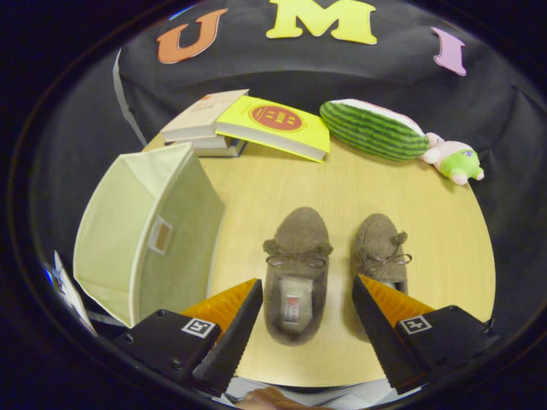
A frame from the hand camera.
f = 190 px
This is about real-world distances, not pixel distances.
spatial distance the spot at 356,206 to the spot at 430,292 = 10 inches
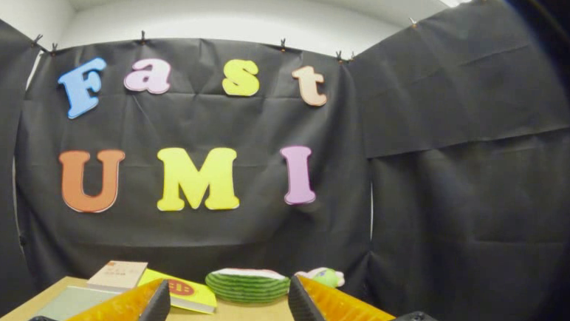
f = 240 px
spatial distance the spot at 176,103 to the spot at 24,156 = 34 inches
